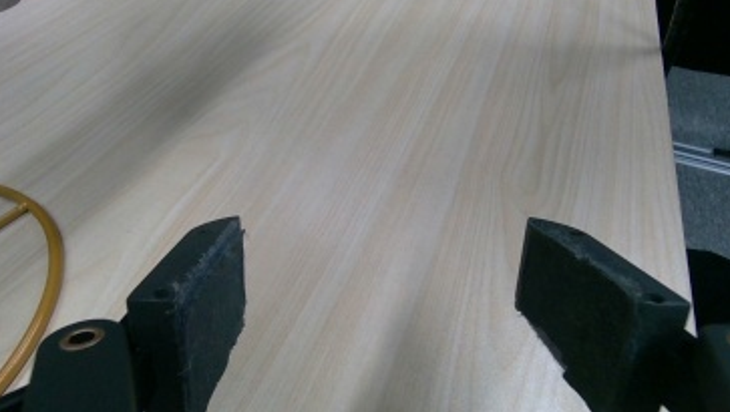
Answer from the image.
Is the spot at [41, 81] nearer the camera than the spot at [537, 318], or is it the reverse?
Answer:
the spot at [537, 318]
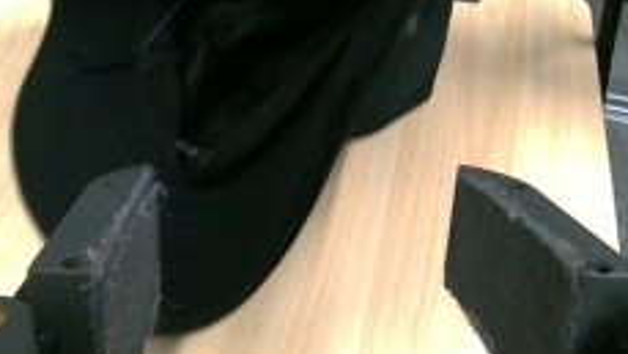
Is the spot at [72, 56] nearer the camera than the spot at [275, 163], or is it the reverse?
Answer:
the spot at [275, 163]
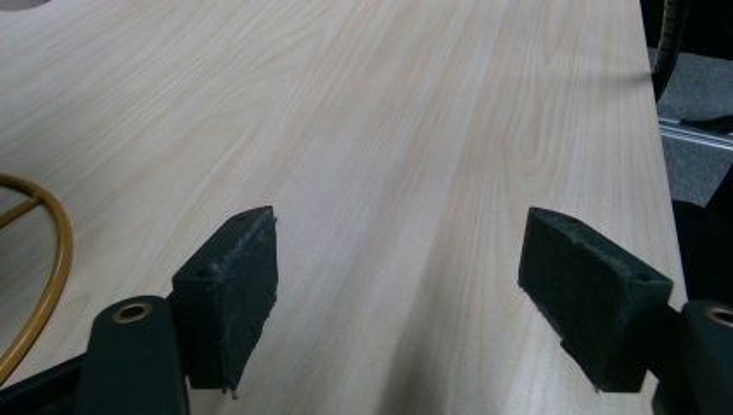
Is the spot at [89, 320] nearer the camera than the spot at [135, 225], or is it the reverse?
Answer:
the spot at [89, 320]
